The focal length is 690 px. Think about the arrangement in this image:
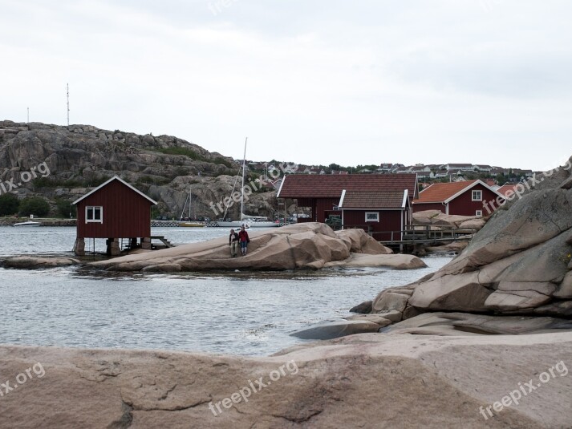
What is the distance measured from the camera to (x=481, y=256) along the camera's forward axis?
673 inches

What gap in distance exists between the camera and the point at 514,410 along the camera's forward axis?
717 centimetres

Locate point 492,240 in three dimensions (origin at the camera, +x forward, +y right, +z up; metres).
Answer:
(17.00, 5.07, -0.63)

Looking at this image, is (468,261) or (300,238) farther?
(300,238)

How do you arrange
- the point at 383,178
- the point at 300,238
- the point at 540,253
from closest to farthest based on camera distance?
the point at 540,253 < the point at 300,238 < the point at 383,178

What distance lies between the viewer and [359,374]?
24.8ft

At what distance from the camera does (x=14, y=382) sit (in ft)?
24.4

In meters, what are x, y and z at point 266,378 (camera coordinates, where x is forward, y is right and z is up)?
(7.64, -0.21, -1.83)

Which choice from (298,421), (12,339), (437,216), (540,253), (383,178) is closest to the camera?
(298,421)

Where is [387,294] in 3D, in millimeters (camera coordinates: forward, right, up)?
(19219, 2815, -2236)

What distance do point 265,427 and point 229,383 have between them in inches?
28.6

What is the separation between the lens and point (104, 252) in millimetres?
58762

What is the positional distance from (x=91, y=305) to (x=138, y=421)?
761 inches

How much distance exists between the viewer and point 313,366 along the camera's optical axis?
25.5ft

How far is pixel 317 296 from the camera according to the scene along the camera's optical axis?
90.2 feet

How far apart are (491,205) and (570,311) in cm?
6111

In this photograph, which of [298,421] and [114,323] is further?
[114,323]

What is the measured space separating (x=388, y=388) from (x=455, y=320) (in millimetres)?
8663

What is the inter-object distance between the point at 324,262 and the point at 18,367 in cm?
3300

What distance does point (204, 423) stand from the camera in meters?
7.09

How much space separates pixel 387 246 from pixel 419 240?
101 inches

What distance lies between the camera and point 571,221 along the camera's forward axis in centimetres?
1600

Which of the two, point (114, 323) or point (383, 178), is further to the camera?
point (383, 178)
